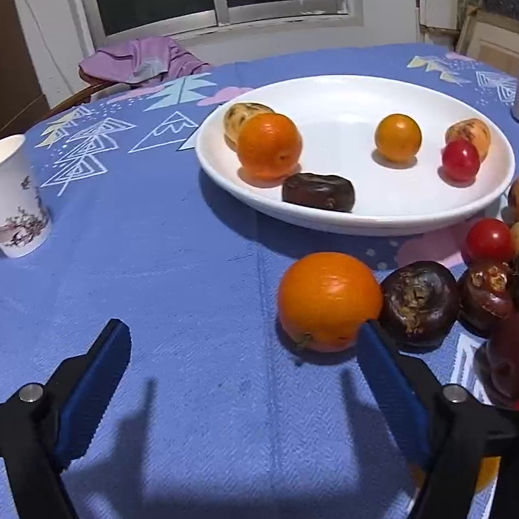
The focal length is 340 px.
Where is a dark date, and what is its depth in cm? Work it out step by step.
Position in the image: (318, 190)
Edge pixels: (282, 186), (354, 196)
Size in pixels = sqrt((354 - 282)^2 + (196 - 186)^2) = 73 px
True size: about 4.2 cm
Distance = focal length * true size / size in pixels = 340 * 4.2 / 73 = 19.6 cm
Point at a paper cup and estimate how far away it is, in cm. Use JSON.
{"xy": [4, 198], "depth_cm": 20.7}
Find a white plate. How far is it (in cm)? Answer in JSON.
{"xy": [336, 93], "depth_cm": 33.2}
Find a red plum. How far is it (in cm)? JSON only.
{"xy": [459, 157], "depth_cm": 20.0}
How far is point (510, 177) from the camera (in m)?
0.166
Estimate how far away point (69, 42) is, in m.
1.074
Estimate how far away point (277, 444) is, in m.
0.119
